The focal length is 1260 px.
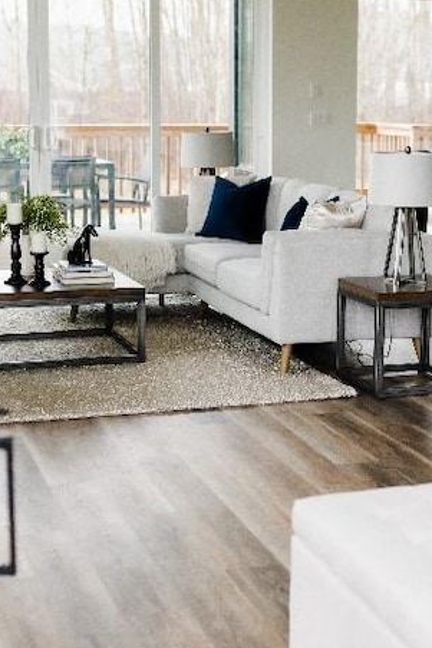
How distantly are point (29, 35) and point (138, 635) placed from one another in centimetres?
634

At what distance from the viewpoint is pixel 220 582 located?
3.58 m

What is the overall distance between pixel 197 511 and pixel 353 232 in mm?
2339

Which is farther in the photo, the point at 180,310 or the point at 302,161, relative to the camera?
the point at 302,161

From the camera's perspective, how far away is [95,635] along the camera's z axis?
3246mm

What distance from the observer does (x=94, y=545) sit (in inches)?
154

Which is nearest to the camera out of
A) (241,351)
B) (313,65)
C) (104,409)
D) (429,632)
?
(429,632)

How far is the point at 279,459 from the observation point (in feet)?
15.6

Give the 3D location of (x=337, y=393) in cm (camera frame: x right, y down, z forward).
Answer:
(56, 32, 575)

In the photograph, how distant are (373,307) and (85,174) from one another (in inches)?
150

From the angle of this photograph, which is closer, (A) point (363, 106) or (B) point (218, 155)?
(B) point (218, 155)

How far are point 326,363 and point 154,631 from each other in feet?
10.9

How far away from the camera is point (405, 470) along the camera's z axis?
15.1ft

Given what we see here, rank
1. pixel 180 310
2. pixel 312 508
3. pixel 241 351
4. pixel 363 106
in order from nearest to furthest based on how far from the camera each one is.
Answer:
pixel 312 508
pixel 241 351
pixel 180 310
pixel 363 106

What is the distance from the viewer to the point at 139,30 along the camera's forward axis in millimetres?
9092

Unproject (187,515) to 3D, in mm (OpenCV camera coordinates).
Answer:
(-92, 626, 4161)

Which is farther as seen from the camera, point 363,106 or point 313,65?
point 363,106

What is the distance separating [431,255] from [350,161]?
10.7 feet

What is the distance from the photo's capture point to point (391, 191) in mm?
5515

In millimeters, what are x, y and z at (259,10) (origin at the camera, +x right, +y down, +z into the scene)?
(319, -2332, 9314)

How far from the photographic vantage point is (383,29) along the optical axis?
518 inches

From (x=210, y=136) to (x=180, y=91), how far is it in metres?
1.10

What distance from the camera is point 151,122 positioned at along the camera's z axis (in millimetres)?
9222
